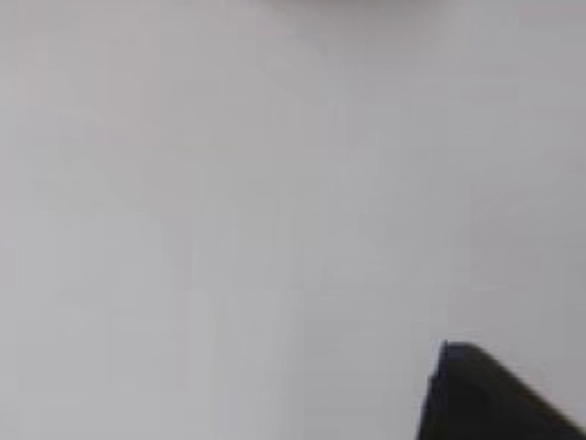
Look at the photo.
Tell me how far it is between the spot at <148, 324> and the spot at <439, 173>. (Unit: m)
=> around 0.121 meters
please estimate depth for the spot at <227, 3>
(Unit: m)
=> around 0.407 meters
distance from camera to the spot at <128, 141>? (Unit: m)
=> around 0.400 meters
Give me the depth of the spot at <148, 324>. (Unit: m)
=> around 0.398 meters
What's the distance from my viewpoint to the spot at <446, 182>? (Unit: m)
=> around 0.416 meters
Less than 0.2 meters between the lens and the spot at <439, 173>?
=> no
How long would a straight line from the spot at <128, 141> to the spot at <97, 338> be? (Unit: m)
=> around 0.073 meters
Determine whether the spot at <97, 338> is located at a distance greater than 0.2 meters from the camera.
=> yes
